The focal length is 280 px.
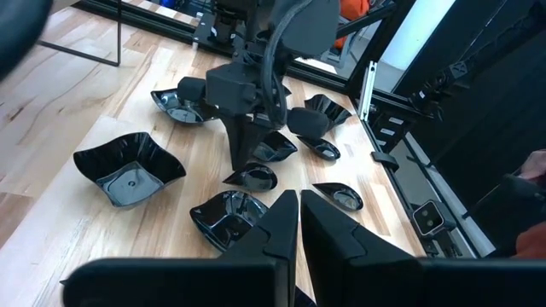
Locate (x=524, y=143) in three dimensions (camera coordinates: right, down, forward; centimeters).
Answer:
(161.3, -8.1, 176.7)

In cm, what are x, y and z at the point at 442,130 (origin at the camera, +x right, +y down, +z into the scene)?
(145.0, -21.9, 237.4)

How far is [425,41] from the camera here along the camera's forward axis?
2973 millimetres

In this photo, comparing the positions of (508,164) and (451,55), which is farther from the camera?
(451,55)

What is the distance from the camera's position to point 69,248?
0.823ft

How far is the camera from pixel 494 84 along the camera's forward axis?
2.013 metres

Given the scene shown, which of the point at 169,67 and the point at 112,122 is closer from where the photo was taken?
the point at 112,122

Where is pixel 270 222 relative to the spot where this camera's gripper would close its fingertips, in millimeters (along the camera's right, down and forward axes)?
(-11, -1, -33)

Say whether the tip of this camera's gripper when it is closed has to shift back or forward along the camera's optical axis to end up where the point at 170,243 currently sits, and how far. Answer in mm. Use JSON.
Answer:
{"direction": "forward", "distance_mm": 179}

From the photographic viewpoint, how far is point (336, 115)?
0.585 m

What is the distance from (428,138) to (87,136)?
270.5 centimetres

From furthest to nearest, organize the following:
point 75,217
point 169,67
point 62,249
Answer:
point 169,67 → point 75,217 → point 62,249

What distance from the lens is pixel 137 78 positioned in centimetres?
47.8

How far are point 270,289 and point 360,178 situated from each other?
48.8 cm

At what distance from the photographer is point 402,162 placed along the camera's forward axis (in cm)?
235.8

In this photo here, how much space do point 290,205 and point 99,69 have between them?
0.504 meters

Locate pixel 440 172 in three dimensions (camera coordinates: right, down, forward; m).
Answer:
(1.399, 0.139, 2.314)

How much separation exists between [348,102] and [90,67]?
0.567 meters

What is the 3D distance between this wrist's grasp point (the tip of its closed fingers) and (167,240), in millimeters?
230

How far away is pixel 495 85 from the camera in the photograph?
2005 mm

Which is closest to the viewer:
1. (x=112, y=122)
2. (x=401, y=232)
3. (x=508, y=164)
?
(x=112, y=122)

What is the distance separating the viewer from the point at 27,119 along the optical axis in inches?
13.26

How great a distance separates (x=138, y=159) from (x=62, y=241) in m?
0.118

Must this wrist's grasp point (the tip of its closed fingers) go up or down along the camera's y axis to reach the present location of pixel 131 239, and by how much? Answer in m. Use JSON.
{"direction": "down", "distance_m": 0.065}

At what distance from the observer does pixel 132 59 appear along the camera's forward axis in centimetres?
51.7

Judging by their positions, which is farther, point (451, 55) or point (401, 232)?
point (451, 55)

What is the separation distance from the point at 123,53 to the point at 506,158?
2.295 meters
